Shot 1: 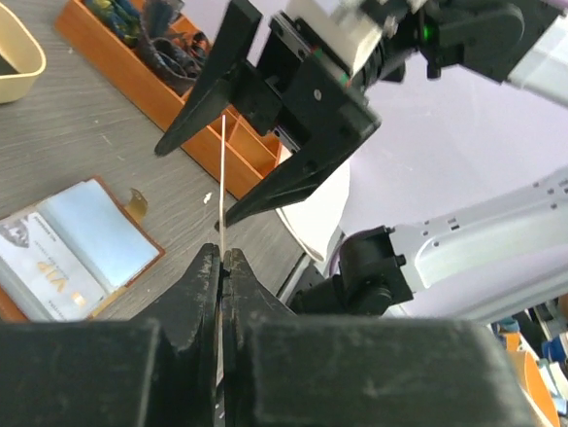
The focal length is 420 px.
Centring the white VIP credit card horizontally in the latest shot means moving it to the right.
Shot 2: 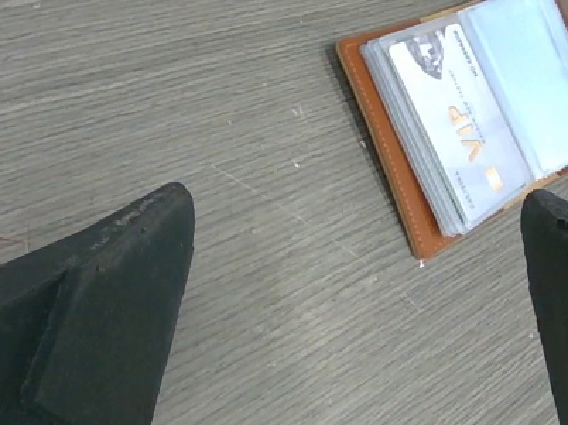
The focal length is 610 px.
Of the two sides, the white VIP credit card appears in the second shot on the right.
